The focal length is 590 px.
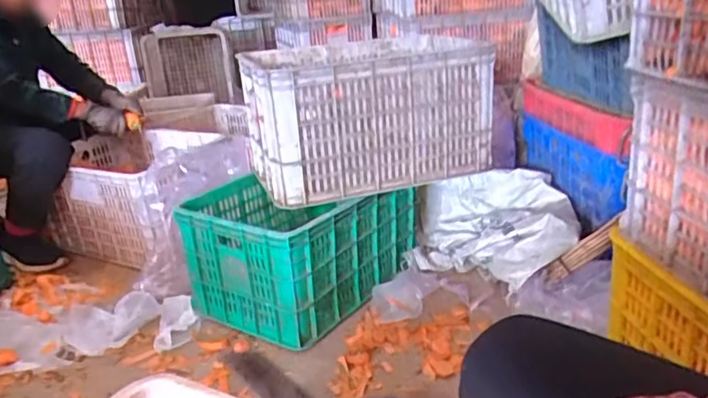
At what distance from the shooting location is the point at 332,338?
3.893 ft

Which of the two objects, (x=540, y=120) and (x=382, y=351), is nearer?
(x=382, y=351)

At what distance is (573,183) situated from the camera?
145.2 cm

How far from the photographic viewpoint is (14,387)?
3.734ft

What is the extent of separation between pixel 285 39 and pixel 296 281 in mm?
1564

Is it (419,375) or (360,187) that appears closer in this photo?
(419,375)

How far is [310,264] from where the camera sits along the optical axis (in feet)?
3.729

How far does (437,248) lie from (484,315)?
0.288 m

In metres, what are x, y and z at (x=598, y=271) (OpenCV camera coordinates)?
(0.504, 0.150, 1.222)

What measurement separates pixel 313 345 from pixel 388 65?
570 millimetres

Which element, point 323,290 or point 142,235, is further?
point 142,235

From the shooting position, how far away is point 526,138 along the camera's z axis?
68.32 inches

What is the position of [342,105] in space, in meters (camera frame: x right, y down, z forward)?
(-0.023, -0.186, 1.175)

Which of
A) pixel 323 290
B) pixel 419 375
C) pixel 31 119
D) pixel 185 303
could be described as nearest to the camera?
pixel 419 375

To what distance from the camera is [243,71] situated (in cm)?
130.6

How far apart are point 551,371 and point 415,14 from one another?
1.708 metres

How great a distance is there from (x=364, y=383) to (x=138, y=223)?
760mm

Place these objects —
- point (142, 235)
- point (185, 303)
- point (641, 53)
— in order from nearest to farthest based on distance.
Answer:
point (641, 53), point (185, 303), point (142, 235)

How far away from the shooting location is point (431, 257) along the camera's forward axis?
145.6 centimetres

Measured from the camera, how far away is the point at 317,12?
2349 mm

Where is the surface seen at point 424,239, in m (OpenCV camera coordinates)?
(0.187, 0.106, 1.564)

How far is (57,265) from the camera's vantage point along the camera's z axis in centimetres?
159.4

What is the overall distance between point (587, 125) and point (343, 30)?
1.282m
